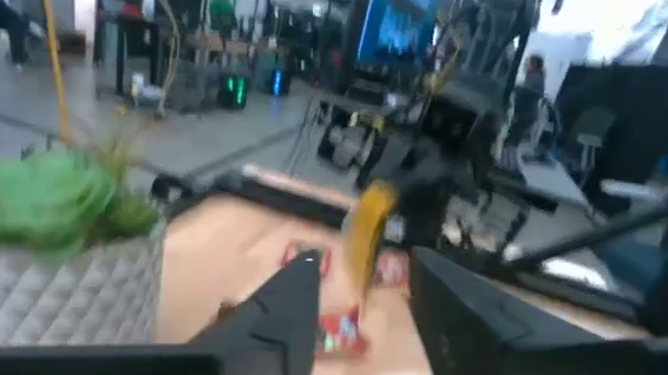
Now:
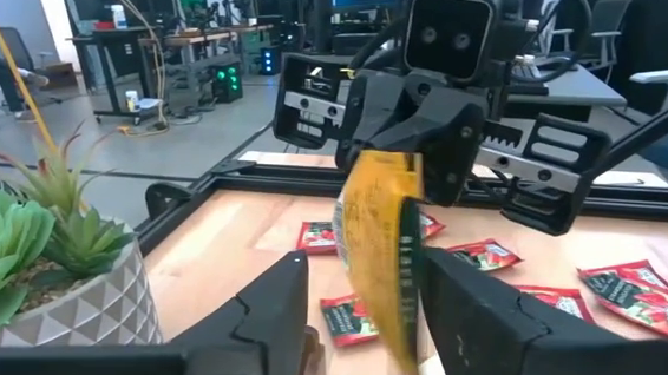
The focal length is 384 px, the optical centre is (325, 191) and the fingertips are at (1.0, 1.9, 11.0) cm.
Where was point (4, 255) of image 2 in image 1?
[75, 205]
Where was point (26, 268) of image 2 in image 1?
[86, 219]
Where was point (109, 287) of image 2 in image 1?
[143, 251]
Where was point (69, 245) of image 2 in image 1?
[118, 210]
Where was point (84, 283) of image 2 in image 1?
[125, 241]
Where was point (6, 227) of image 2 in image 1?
[79, 183]
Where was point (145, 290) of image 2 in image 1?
[162, 262]
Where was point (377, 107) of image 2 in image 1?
[390, 157]
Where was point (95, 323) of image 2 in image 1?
[125, 277]
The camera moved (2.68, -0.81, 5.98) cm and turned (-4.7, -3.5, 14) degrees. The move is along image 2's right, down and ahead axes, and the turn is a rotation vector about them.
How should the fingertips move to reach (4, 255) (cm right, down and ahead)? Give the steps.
Same point in image 1: (75, 205)
Lens distortion: small
Corrected for the turn = (75, 205) rotated by (4.7, 3.5, -14) degrees = (115, 229)
Parallax in x = 115 − 4 = 111 px
Pixels from centre = 115 − 325 = -210 px
Depth = (focal length × move right − pixels from centre × move ahead) / parallax = (384 × 2.68 − (-210) × 5.98) / 111 = (1029.12 − (-1255.8)) / 111 = 2284.92 / 111 = 20.6 cm
Right of the camera ≈ -17.5 cm
Down from the camera ≈ 3.5 cm
Offset = (right, down, depth) − fingertips = (-17.5, 3.5, 20.6) − (1.0, 1.9, 11.0) = (-18.5, 1.6, 9.6) cm
Between the fingers? no
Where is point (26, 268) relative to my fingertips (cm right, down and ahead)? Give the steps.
Same point in image 1: (86, 219)
Lens distortion: small
Corrected for the turn = (86, 219) rotated by (4.7, 3.5, -14) degrees = (128, 239)
Parallax in x = 128 − 26 = 102 px
Pixels from centre = 128 − 325 = -197 px
Depth = (focal length × move right − pixels from centre × move ahead) / parallax = (384 × 2.68 − (-197) × 5.98) / 102 = (1029.12 − (-1178.06)) / 102 = 2207.18 / 102 = 21.6 cm
Right of the camera ≈ -17.0 cm
Down from the camera ≈ 4.4 cm
Offset = (right, down, depth) − fingertips = (-17.0, 4.4, 21.6) − (1.0, 1.9, 11.0) = (-18.0, 2.5, 10.6) cm
Between the fingers? no
